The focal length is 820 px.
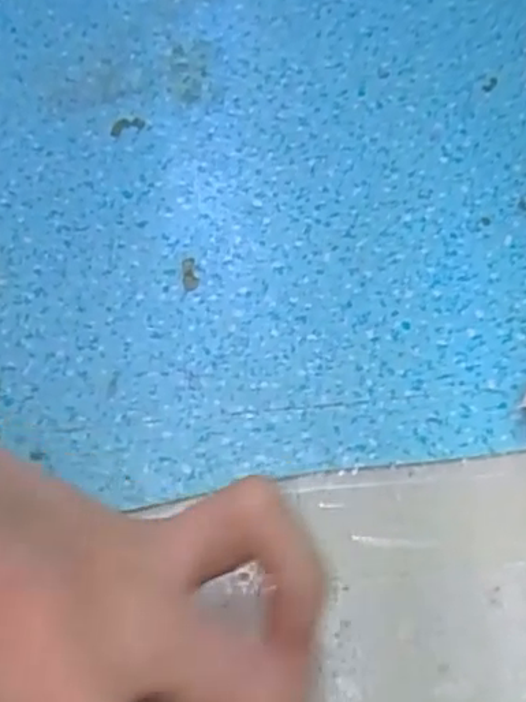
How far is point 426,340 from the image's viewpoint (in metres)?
0.24

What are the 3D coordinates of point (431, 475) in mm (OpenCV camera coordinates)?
(45, 34, 220)

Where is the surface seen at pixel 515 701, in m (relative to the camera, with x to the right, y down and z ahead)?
(0.060, 0.083, 0.192)

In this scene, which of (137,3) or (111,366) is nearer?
(111,366)

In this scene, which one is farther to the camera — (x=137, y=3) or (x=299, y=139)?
(x=137, y=3)

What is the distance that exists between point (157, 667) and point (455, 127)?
0.20 metres

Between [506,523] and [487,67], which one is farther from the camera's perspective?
[487,67]

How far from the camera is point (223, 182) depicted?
0.881 feet

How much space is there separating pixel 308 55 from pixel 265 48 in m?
0.02

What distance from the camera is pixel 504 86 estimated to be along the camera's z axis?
0.28m

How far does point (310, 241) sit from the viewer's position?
25.6 cm

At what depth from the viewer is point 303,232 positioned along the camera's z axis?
0.26 m

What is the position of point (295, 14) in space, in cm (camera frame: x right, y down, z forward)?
(1.2, -12.3, 30.2)

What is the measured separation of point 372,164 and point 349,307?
0.180 ft

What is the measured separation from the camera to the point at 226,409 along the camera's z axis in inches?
9.06

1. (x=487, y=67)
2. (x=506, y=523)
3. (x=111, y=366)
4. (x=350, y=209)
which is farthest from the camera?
(x=487, y=67)

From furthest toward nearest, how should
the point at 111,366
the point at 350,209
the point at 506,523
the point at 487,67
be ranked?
the point at 487,67
the point at 350,209
the point at 111,366
the point at 506,523

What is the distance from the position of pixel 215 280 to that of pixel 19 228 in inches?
2.59

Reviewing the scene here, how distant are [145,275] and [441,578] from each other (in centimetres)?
12.3

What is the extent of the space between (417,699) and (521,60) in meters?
0.21

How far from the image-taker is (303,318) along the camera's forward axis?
243 mm

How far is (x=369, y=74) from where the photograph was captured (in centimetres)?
28.7

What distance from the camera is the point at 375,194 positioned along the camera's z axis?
10.37 inches
